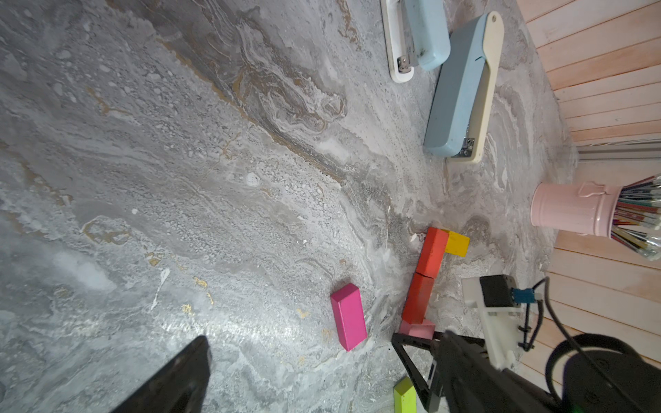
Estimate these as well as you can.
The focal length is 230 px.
Can I get the width of the stapler at 455,136?
~6.3 centimeters.
How far off is the magenta block at 345,298 from the stapler at 455,136?
~20.1 centimeters.
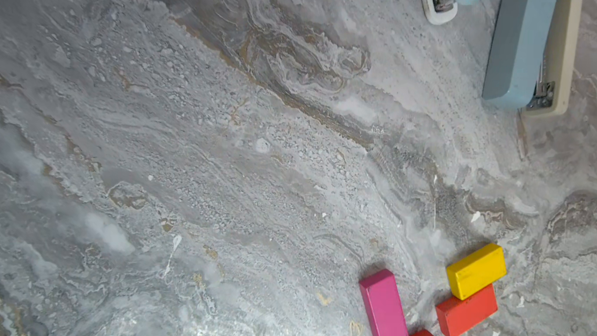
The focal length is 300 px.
Can I get the width of the yellow block at 480,269?
~3.2 centimeters.
How far off is the yellow block at 480,269 from the magenta block at 380,295?
~10.5 centimeters.
